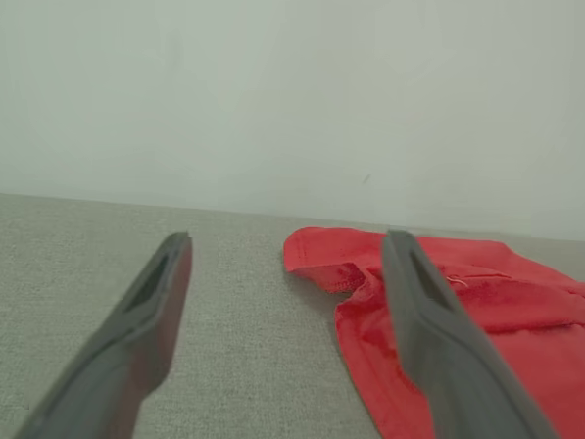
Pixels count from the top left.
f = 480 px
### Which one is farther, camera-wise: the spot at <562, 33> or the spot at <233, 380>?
spot at <562, 33>

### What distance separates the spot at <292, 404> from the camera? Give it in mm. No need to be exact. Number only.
255

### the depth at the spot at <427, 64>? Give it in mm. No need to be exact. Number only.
610

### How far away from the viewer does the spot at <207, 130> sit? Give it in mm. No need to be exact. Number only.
603

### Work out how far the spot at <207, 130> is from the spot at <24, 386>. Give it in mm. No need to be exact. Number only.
418

